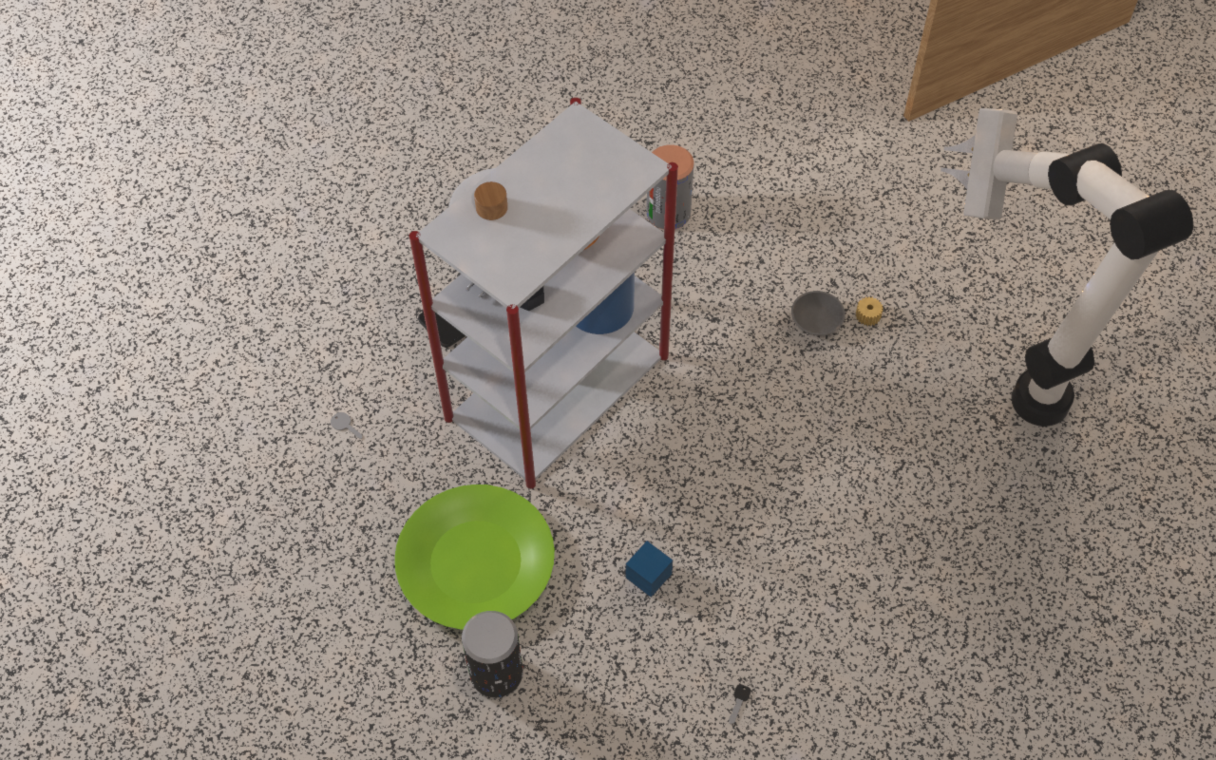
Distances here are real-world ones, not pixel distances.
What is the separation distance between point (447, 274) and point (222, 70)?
554mm

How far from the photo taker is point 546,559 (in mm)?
1937

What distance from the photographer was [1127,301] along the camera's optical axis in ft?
7.111

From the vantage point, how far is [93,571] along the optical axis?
195.4 centimetres

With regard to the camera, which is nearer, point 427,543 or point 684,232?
point 427,543

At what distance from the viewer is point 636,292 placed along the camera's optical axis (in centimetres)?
200.8

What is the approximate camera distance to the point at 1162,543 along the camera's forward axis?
1965 millimetres

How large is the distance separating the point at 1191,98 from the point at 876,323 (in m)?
0.681

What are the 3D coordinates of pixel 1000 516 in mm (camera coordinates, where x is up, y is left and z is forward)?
(-179, -516, 1987)

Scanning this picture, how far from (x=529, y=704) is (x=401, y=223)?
0.773 m

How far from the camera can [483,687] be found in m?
1.833

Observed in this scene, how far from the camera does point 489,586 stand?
1.934 m

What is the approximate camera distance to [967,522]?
1.982 meters

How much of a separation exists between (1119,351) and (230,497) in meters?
1.239

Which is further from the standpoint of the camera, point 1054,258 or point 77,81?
point 77,81

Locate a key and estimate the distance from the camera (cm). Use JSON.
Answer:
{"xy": [740, 698], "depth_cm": 185.4}

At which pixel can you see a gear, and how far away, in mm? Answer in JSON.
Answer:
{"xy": [868, 311], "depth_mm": 2136}

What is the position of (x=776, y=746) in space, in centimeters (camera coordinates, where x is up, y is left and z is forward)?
(-44.2, -20.3, 182.6)

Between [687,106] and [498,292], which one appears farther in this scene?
[687,106]
